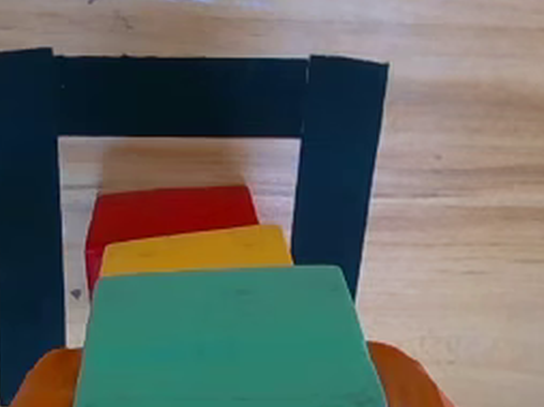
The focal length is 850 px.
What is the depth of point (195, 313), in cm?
12.8
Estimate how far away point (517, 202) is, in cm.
22.5
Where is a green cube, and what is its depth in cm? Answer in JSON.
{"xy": [230, 399], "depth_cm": 11.3}
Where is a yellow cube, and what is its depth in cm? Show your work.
Location: (240, 247)
Edges: (104, 256), (286, 244)
Apparent size = √((286 − 104)² + (256 − 244)²) = 182 px
Real size ≈ 3.6 cm
Distance from the camera = focal length × real size ÷ apparent size = 850 × 3.6 ÷ 182 = 16.8 cm
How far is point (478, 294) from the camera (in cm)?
23.7
